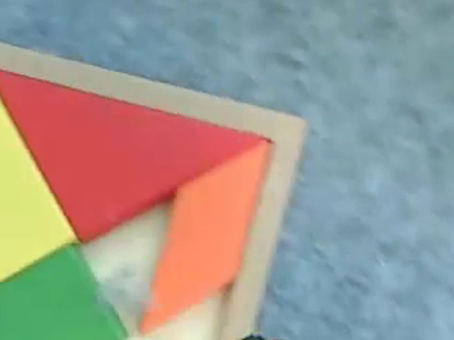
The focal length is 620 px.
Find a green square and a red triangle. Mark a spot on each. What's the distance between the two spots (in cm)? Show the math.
Green square: at (49, 321), depth ~ 19.6 cm
Red triangle: at (114, 158), depth ~ 20.5 cm
Offset across the image ~ 5.5 cm
Depth offset = 20.5 - 19.6 = 0.9 cm
Total distance = sqrt(offset across the image**2 + depth offset**2) = sqrt(5.5**2 + 0.9**2) = 5.6 cm
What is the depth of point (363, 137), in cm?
22.2
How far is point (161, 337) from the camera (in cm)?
20.4
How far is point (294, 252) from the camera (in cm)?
21.4
